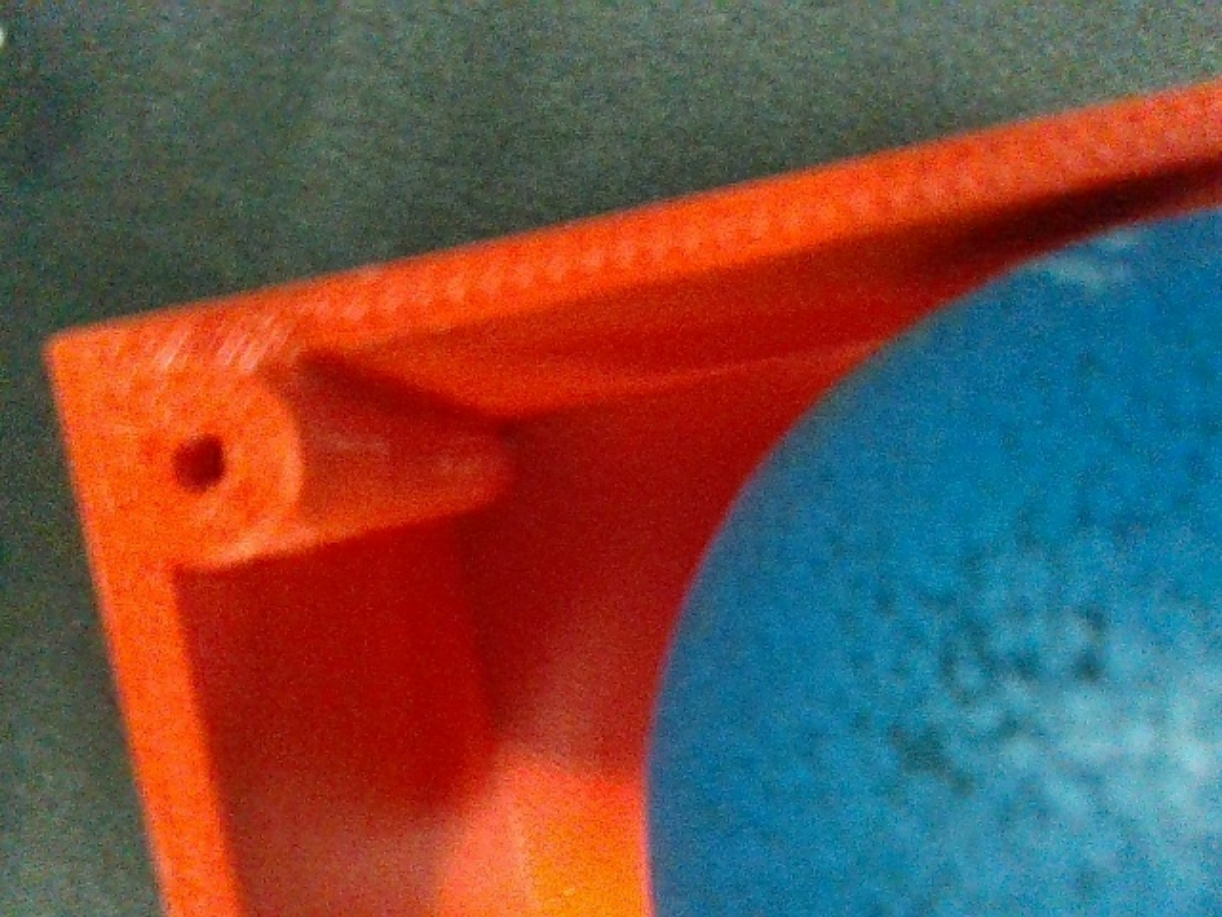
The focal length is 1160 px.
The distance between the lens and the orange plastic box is 13.7 centimetres.
